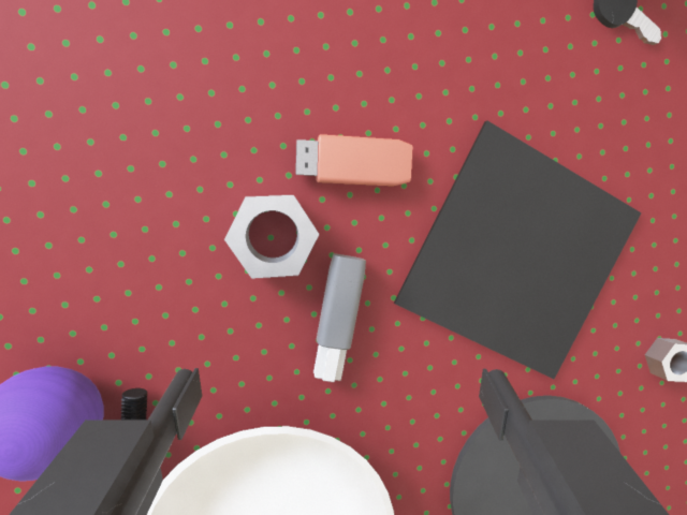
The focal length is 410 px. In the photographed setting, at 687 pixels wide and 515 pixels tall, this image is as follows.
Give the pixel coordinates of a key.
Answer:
(627, 17)

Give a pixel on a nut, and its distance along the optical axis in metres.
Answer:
[271, 263], 0.164 metres

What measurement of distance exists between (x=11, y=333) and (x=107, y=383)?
4.3 centimetres

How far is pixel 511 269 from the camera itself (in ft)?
0.64

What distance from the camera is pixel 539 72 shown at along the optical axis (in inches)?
7.46

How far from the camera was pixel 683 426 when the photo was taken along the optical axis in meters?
0.23

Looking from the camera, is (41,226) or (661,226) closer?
(41,226)

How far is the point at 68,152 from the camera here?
164 mm

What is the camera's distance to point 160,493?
164mm

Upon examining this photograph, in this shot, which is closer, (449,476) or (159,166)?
(159,166)

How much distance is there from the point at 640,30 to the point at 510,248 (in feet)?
0.38

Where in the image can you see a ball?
(42, 417)

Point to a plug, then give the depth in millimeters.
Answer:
(338,314), 176 millimeters

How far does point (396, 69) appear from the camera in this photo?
7.07 inches

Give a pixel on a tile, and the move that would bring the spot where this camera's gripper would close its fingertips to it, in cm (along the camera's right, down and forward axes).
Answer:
(517,252), offset (8.4, -4.2, 6.4)

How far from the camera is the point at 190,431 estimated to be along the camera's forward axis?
18.5 cm

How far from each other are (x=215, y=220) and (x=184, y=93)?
5.2 cm

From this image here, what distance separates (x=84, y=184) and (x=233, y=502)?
6.02 inches

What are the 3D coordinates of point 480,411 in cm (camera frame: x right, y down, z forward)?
(6.8, 7.7, 20.6)

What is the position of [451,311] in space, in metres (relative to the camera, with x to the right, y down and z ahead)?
(0.051, 0.026, 0.194)

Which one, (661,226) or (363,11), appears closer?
(363,11)

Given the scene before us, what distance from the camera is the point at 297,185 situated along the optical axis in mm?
179
